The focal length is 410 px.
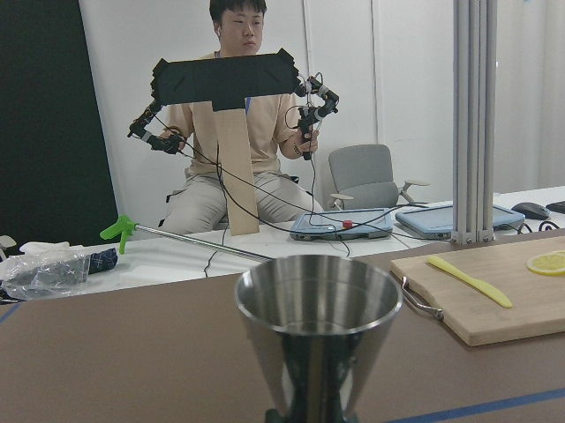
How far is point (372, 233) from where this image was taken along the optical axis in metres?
1.150

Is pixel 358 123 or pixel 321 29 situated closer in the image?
pixel 321 29

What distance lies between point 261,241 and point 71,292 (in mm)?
522

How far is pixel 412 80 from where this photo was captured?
2641 mm

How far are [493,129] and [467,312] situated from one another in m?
0.363

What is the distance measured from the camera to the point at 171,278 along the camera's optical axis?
98.5 centimetres

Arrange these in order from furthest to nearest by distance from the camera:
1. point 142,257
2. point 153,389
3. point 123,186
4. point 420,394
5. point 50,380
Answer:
point 123,186
point 142,257
point 50,380
point 153,389
point 420,394

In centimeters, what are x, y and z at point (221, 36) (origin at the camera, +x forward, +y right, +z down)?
(161.4, -24.3, -69.8)

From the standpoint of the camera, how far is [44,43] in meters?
2.172

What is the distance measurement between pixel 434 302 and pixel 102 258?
0.886m

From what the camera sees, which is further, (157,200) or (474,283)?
(157,200)

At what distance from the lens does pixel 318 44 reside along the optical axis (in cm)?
249.7

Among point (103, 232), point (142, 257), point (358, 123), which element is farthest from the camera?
point (358, 123)

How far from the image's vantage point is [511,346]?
0.436 m

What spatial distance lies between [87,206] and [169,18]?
1.174 metres

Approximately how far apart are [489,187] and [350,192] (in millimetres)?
1783

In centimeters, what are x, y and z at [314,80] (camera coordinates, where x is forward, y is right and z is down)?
(131.8, 10.2, -42.8)

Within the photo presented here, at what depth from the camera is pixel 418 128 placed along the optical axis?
271.9 cm

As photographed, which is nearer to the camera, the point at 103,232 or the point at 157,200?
the point at 103,232

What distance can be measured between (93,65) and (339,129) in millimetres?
1497

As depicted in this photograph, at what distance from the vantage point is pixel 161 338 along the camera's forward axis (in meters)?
0.527

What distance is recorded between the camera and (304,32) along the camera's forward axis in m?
2.463

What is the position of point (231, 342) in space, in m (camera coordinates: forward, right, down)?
(0.501, -0.063, 0.157)
